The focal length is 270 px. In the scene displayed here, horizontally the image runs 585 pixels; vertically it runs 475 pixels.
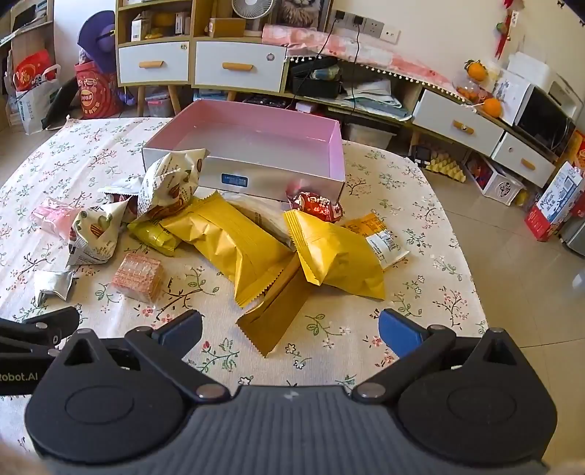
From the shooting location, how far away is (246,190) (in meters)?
0.319

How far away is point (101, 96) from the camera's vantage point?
983mm

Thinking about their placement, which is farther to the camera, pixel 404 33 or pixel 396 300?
pixel 404 33

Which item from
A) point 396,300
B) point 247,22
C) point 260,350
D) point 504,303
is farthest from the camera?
point 247,22

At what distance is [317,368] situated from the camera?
0.665 ft

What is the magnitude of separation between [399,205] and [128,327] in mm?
367

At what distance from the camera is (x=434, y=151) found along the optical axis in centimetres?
121.2

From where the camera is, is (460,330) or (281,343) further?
(460,330)

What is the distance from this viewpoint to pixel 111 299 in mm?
209

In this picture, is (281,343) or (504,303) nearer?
(281,343)

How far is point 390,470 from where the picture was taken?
0.032m

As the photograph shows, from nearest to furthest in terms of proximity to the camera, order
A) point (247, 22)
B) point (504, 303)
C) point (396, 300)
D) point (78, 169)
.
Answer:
point (396, 300) → point (78, 169) → point (504, 303) → point (247, 22)

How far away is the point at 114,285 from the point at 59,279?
0.074 metres

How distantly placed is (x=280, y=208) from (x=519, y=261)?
47.29 inches

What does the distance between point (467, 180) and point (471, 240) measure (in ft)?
1.719

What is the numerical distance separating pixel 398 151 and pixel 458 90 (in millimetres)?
474

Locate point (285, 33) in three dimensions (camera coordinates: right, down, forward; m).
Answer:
(-0.020, -0.828, 0.806)

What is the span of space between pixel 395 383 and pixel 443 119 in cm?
122.1

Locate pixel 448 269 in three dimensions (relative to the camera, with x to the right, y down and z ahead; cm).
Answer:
(19.9, 2.6, 30.1)

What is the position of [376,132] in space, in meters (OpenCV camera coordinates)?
(0.383, -0.516, 1.091)

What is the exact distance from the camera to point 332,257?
0.196m

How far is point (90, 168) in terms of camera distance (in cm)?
32.6

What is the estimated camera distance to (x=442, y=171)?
3.850 feet
